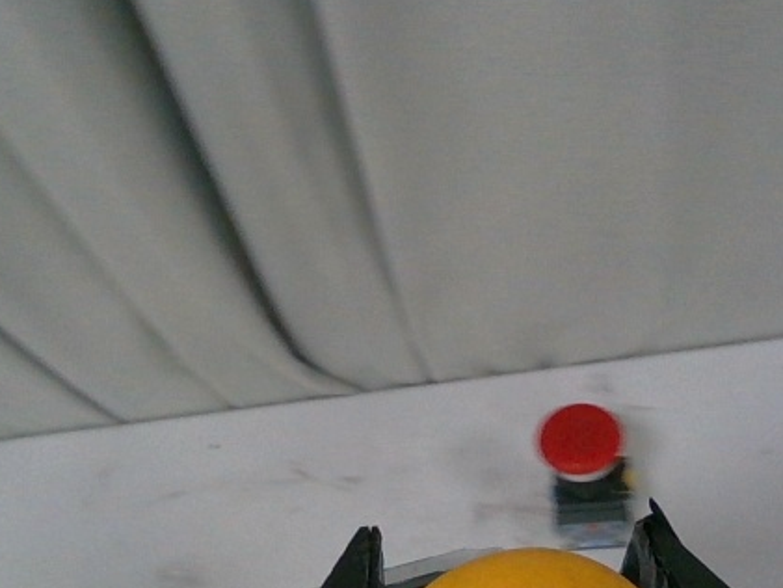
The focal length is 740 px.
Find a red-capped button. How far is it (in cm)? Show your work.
Location: (581, 438)
Opposite edges: (540, 441), (622, 441)
Apparent size = 622 - 540 = 82 px
Real size: about 3.5 cm
Depth = focal length * real size / apparent size = 740 * 3.5 / 82 = 31.6 cm
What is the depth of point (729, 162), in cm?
31.8
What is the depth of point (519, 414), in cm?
43.6
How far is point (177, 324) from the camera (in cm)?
40.3
